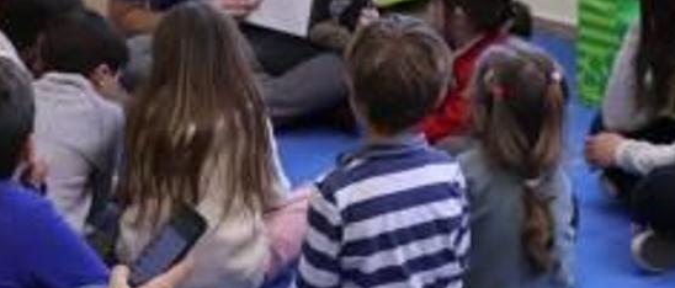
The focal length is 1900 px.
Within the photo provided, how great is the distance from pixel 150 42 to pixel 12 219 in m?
1.38

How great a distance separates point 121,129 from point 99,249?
0.83ft

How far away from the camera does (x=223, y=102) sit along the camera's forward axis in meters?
3.74

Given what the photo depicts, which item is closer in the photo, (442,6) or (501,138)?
(501,138)

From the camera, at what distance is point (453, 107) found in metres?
4.28

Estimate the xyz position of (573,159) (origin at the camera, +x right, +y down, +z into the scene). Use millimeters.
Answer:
(585, 39, 4732)

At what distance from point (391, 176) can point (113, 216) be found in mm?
871

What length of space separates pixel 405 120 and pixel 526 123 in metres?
0.34

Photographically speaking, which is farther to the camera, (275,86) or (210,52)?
(275,86)

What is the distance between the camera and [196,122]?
372cm

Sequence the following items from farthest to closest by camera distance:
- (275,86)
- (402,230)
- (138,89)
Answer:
1. (275,86)
2. (138,89)
3. (402,230)

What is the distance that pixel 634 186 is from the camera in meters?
4.27

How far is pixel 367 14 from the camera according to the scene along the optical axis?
4819mm

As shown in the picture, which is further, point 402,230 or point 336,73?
point 336,73

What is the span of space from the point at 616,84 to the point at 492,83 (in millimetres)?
846

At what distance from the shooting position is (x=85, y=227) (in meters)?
3.96

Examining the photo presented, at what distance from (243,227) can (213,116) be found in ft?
0.77

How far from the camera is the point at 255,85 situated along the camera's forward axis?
3815mm

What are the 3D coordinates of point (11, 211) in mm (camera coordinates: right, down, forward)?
(-517, 106, 2994)

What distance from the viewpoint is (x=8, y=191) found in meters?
3.01

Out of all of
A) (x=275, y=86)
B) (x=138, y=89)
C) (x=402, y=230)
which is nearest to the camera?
(x=402, y=230)

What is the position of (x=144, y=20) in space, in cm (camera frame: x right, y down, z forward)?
(-50, -32, 494)

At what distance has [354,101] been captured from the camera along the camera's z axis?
11.2ft
